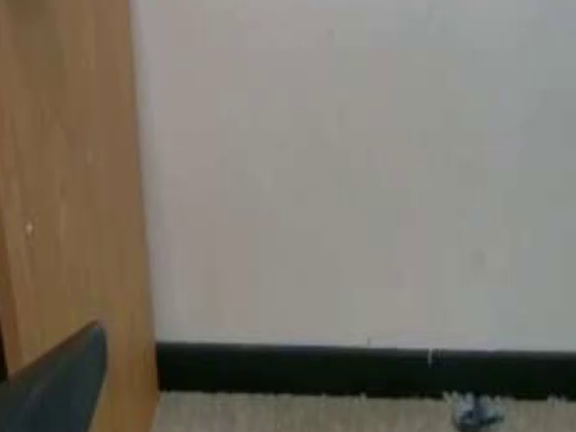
| d(the spot at pixel x=549, y=363, the spot at pixel x=571, y=262) (inches) | 4 |
| the spot at pixel x=330, y=191 camera distance (inches) | 29 |
| range to the spot at pixel x=135, y=237 (inches) | 27 |
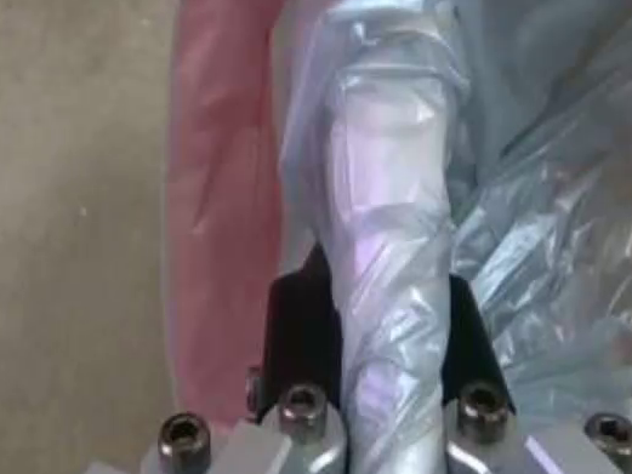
| d(the spot at pixel x=168, y=463, the spot at pixel x=490, y=415) (inches) | 2 |
| the spot at pixel x=490, y=415 camera distance (inches) | 4 |
| range to the spot at pixel x=320, y=393 (inches) | 4 |
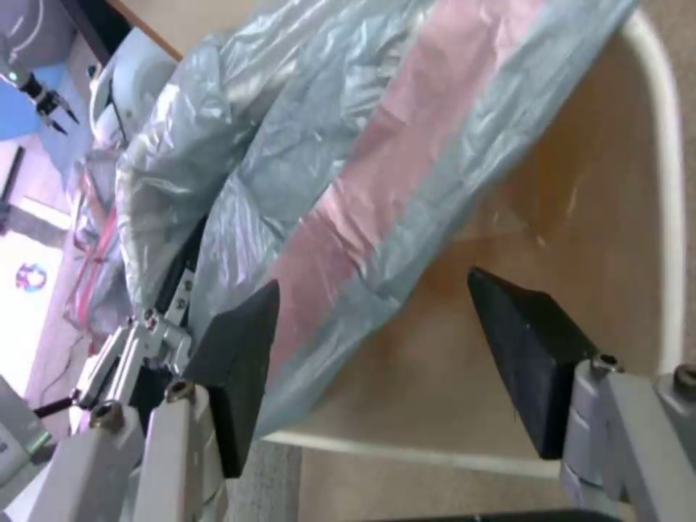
| d(the spot at pixel x=141, y=55, the spot at pixel x=159, y=30) (inches) | 35 |
| the spot at pixel x=311, y=468 camera distance (inches) | 22 |
| range to the spot at pixel x=117, y=77 (inches) | 46 |
